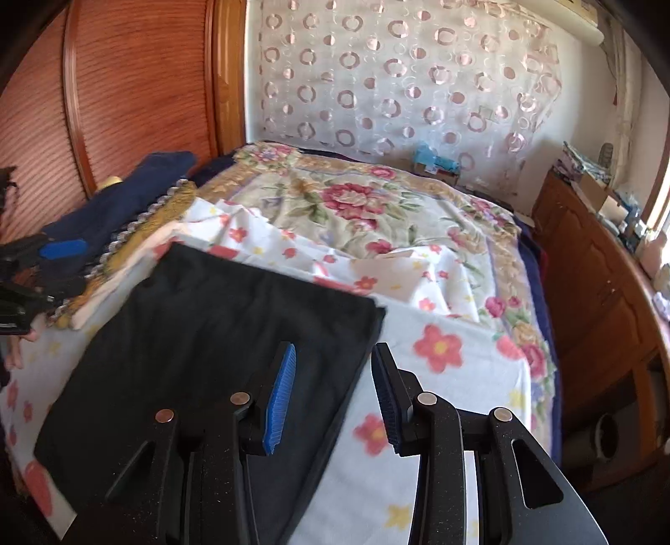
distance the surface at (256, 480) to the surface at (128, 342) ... 0.211 meters
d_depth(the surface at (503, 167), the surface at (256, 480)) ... 1.248 meters
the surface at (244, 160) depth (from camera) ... 1.114 meters
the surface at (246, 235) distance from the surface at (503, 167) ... 1.764 meters
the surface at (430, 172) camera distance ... 1.502 meters
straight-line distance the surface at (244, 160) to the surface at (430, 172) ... 1.137 meters
